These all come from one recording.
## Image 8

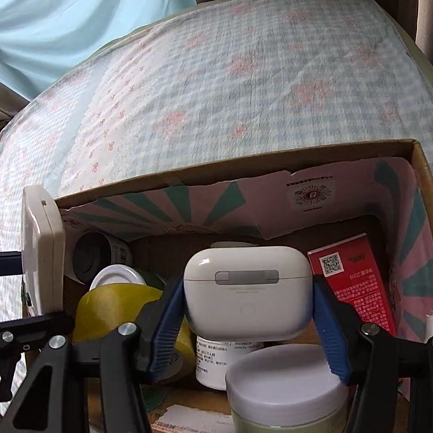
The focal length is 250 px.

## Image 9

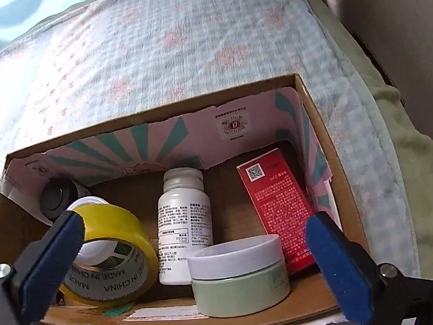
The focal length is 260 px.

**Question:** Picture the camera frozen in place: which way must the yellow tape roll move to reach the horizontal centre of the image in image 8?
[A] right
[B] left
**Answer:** A

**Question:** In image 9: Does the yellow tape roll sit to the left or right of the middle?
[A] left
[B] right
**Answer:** A

